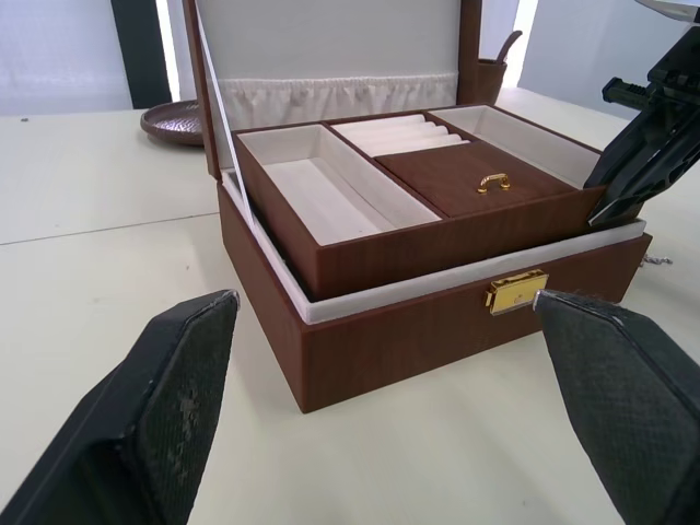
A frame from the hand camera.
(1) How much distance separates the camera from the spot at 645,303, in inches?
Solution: Roughly 11.4 inches.
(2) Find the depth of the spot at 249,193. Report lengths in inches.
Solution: Roughly 10.1 inches.
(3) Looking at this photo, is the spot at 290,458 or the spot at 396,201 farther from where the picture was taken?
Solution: The spot at 396,201.
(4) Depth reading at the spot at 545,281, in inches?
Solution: Roughly 8.8 inches.
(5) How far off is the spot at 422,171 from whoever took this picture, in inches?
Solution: Roughly 10.5 inches.
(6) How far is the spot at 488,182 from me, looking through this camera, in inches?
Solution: Roughly 10.0 inches.
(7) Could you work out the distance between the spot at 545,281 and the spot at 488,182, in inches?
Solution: Roughly 2.6 inches.
